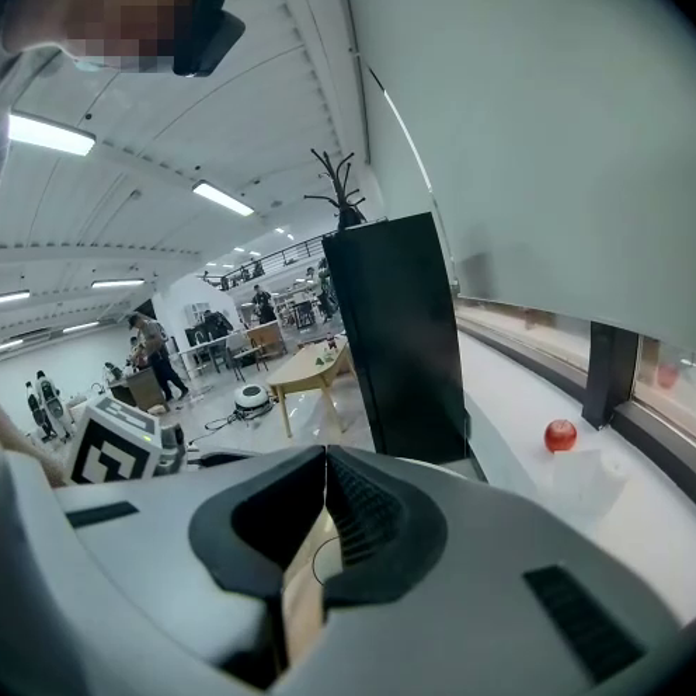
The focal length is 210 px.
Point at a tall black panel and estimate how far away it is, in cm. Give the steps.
Pixel: (397, 338)
Endpoints: (353, 357), (456, 331)
Size in pixels = √((456 − 353)² + (357 − 331)²) = 106 px
Real size ≈ 40.5 cm
Distance from the camera = focal length × real size / size in pixels = 210 × 40.5 / 106 = 80.2 cm
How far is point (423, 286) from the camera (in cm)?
70.0
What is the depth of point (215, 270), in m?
4.529
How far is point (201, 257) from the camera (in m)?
4.277
